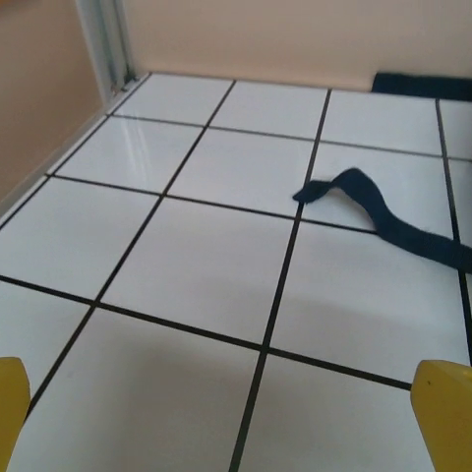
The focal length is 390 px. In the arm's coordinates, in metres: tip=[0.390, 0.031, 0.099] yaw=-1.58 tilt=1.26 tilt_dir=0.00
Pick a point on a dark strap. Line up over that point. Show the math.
Dark strap: pixel (433, 246)
Going straight down, the gripper lands: below the picture
Error right in the picture ≈ 0.131 m
Error up in the picture ≈ 0.124 m
Picture right, in the arm's axes = (cos(yaw), sin(yaw)) = (cos(-1.58), sin(-1.58)) = (-0.009, -1.000)
Picture up, in the arm's axes = (-sin(yaw), cos(yaw)) = (1.000, -0.009)
Move = error right × picture right + error up × picture up = 0.131 × (-0.009, -1.000) + 0.124 × (1.000, -0.009) = (0.123, -0.132) m
Target = tip + move = (0.390, 0.031) + (0.123, -0.132) = (0.513, -0.101) m
Distance to move = √(0.123² + (-0.132)²) = 0.180 m
Lined up already (within 0.02 m)? 0.180 ≥ 0.02, so no
